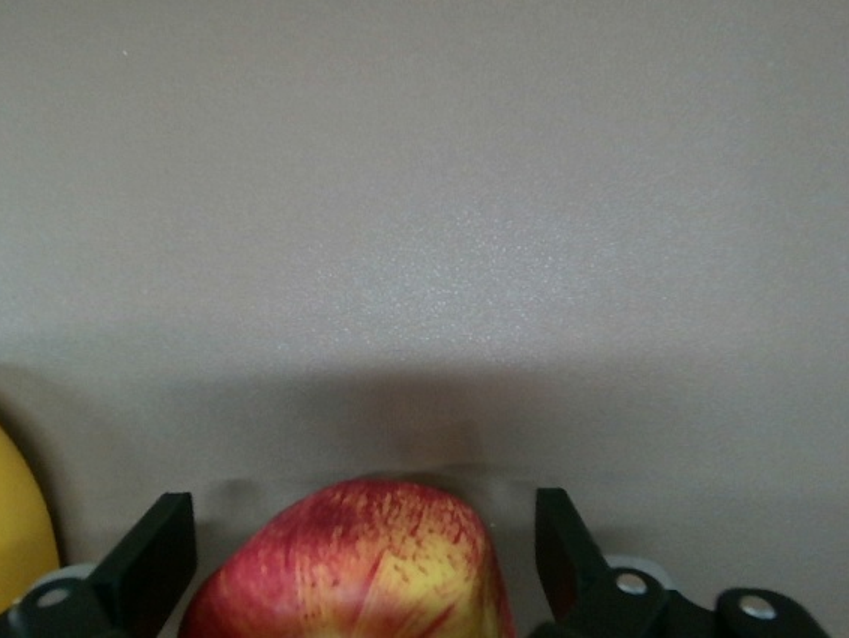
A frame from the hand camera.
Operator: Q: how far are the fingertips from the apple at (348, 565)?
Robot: Distance is 51 millimetres.
